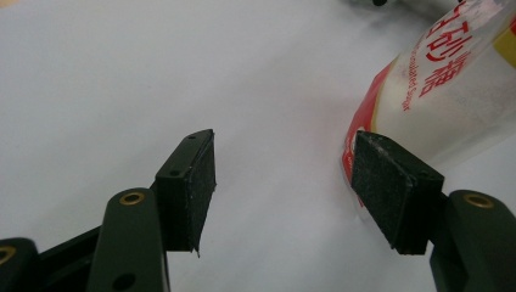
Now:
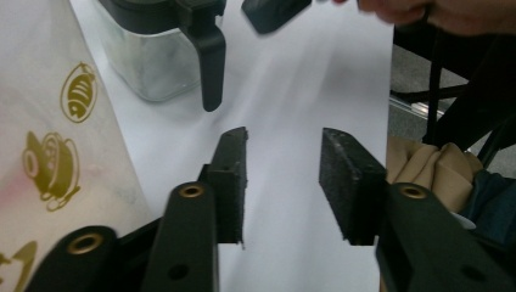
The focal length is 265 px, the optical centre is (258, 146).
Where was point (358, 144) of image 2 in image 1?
on the gripper
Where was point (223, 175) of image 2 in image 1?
on the gripper
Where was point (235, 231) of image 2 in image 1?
on the gripper
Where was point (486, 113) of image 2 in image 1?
out of view
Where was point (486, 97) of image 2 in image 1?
out of view
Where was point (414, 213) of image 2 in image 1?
on the gripper
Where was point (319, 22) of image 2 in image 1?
out of view
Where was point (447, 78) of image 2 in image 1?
out of view
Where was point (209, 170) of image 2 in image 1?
on the gripper
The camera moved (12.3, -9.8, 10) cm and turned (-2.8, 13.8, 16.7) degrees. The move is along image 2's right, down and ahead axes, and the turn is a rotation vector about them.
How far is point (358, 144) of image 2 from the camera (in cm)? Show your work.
Match in image 1: it moves with the camera, so can't triangulate
Estimated depth ≈ 9.4 cm
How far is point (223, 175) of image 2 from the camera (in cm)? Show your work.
Match in image 1: it moves with the camera, so can't triangulate
Estimated depth ≈ 7.7 cm
